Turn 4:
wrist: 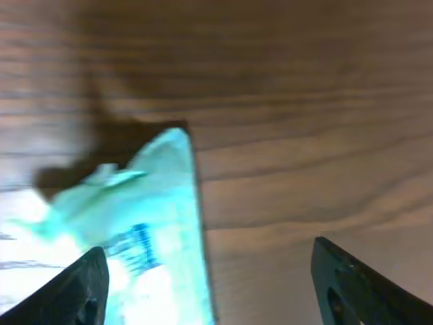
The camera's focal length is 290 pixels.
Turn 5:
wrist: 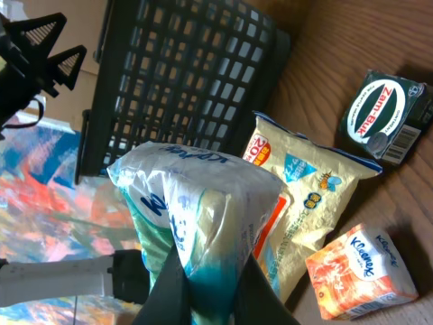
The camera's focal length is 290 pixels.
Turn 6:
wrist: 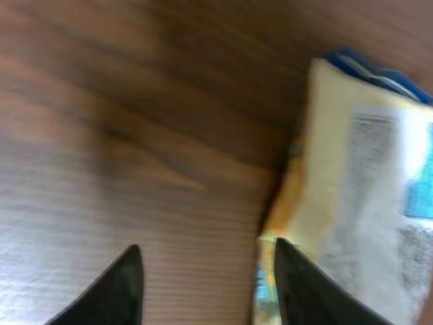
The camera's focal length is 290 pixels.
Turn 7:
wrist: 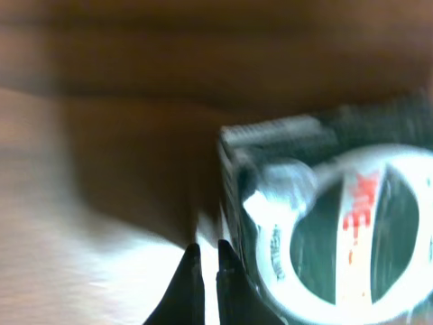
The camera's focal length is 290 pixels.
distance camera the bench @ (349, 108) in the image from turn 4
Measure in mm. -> 158 mm
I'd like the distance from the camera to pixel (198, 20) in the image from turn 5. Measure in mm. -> 410 mm
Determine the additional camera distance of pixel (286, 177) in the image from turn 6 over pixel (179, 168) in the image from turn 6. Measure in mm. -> 27 mm
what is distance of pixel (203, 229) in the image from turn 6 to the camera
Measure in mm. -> 166 mm
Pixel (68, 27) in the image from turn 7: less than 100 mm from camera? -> yes
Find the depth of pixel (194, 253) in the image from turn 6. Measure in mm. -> 165 mm
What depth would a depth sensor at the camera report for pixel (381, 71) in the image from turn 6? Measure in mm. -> 215 mm
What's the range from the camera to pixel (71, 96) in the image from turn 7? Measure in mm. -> 79 mm
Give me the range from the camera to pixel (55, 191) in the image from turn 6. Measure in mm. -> 129 mm
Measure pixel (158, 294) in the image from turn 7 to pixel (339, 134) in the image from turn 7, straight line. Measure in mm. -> 84 mm
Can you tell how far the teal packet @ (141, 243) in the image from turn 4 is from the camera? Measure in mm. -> 135 mm
